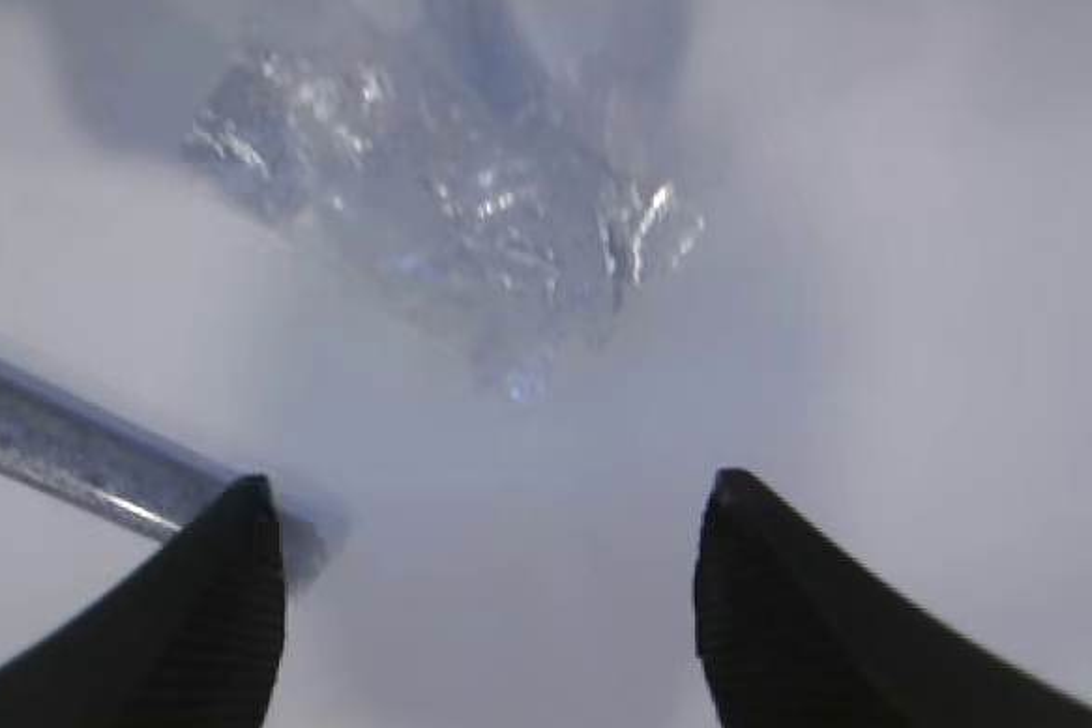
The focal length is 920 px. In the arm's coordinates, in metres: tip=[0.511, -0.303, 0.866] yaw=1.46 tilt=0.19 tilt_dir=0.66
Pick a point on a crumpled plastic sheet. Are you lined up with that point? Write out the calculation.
Crumpled plastic sheet: at (456, 203)
Where the gripper would land: (432, 246)
Error right in the picture ≈ 0.005 m
Error up in the picture ≈ 0.009 m
Picture right, in the arm's axes = (cos(yaw), sin(yaw)) = (cos(1.46), sin(1.46)) = (0.111, 0.994)
Picture up, in the arm's axes = (-sin(yaw), cos(yaw)) = (-0.994, 0.111)
Move = error right · picture right + error up · picture up = 0.005 · (0.111, 0.994) + 0.009 · (-0.994, 0.111) = (-0.008, 0.006) m
New position = tip + move = (0.511, -0.303) + (-0.008, 0.006) = (0.503, -0.297) m
Length of the move = √((-0.008)² + 0.006²) = 0.010 m
Lined up (within 0.02 m)? 0.010 < 0.02, so yes
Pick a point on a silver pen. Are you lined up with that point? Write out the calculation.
Silver pen: at (72, 436)
Where the gripper would land: (432, 246)
Error right in the picture ≈ -0.072 m
Error up in the picture ≈ -0.032 m
Picture right, in the arm's axes = (cos(yaw), sin(yaw)) = (cos(1.46), sin(1.46)) = (0.111, 0.994)
Picture up, in the arm's axes = (-sin(yaw), cos(yaw)) = (-0.994, 0.111)
Move = error right · picture right + error up · picture up = -0.072 · (0.111, 0.994) + (-0.032) · (-0.994, 0.111) = (0.024, -0.075) m
New position = tip + move = (0.511, -0.303) + (0.024, -0.075) = (0.535, -0.378) m
Length of the move = √(0.024² + (-0.075)²) = 0.079 m
Lined up (within 0.02 m)? 0.079 ≥ 0.02, so no
